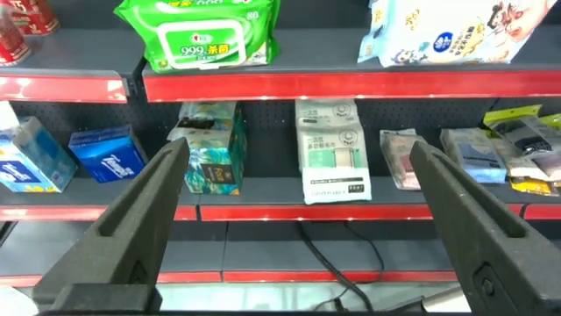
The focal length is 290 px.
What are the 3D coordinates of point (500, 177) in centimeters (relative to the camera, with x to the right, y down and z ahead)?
(58.8, 4.1, 76.5)

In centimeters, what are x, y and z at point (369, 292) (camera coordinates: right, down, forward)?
(34.3, 49.5, 109.5)

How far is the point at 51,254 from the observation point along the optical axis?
120.6cm

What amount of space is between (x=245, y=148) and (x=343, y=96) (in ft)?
1.439

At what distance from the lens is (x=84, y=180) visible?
0.844 m

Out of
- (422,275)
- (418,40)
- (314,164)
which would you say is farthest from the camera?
(422,275)

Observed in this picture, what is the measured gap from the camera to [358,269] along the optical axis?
101.0 centimetres

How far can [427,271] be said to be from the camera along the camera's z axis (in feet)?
3.338

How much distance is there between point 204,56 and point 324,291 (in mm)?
959

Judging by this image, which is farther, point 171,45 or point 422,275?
point 422,275

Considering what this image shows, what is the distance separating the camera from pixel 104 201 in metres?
0.792

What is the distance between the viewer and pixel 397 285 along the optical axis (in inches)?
43.47

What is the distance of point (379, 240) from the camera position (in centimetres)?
106.1

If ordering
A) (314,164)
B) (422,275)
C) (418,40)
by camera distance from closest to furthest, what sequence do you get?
(418,40)
(314,164)
(422,275)

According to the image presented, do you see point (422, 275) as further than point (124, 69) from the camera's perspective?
Yes

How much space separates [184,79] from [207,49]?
6.7cm

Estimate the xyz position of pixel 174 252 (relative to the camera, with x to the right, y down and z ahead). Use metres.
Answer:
(-0.379, 0.327, 1.049)

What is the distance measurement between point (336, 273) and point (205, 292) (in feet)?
1.623

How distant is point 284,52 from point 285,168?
0.400m

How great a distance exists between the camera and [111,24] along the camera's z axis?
1.833 feet

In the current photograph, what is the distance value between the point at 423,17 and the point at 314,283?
965mm

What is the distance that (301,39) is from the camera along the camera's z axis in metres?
0.505
